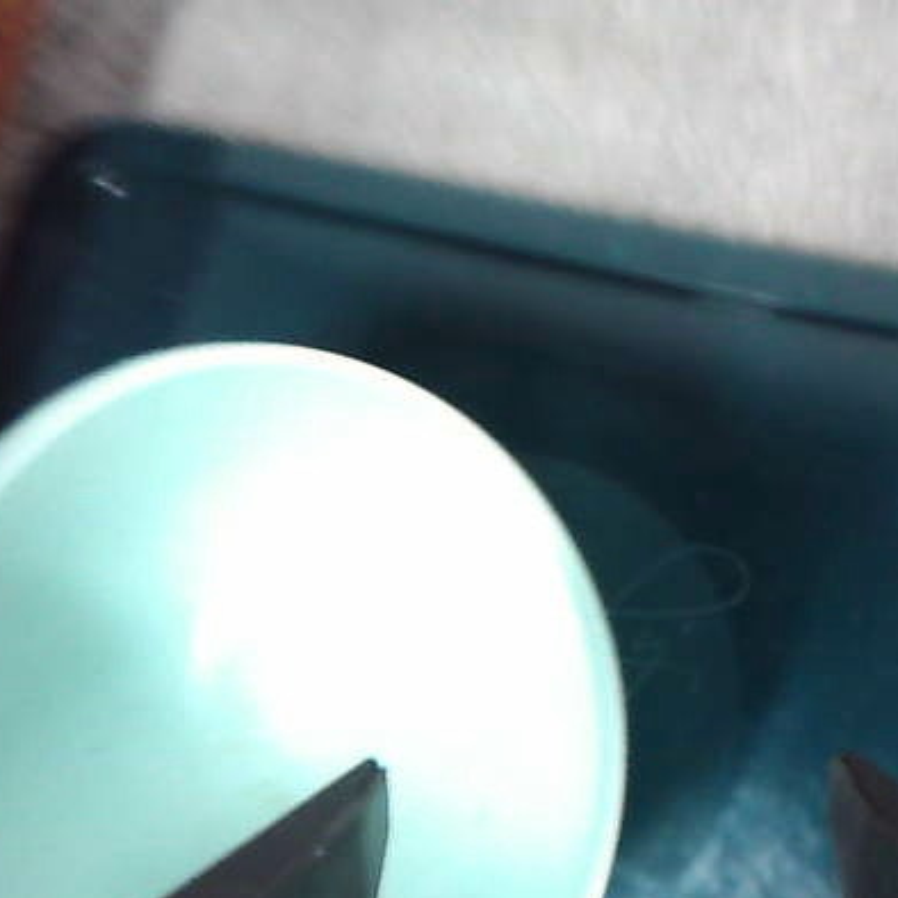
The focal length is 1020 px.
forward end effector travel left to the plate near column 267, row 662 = 0.076 m
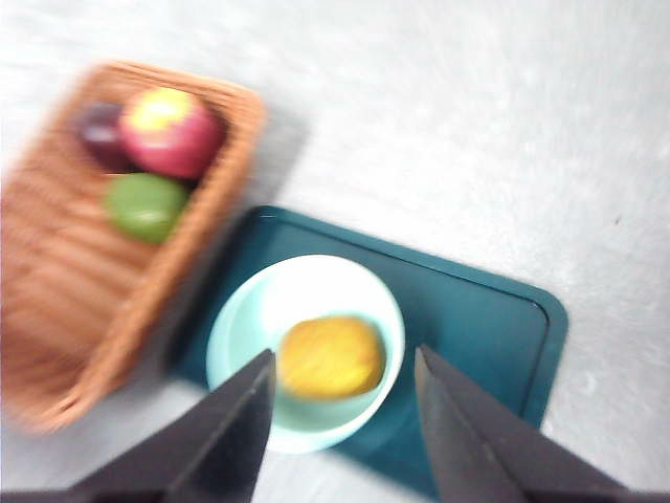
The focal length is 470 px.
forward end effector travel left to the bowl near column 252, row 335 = 0.180 m
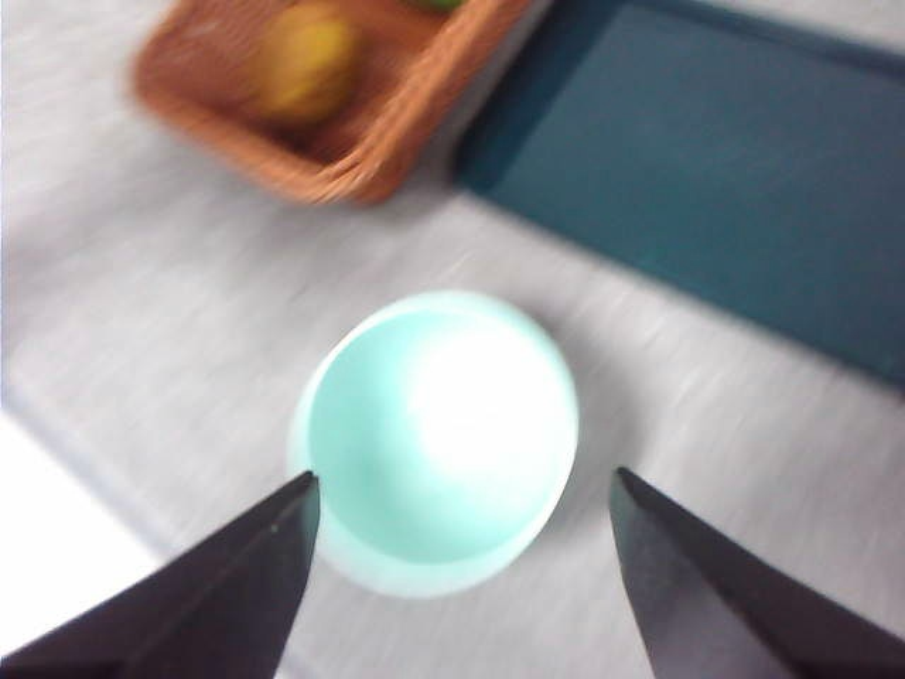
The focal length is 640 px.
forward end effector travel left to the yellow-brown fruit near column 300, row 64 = 0.283 m
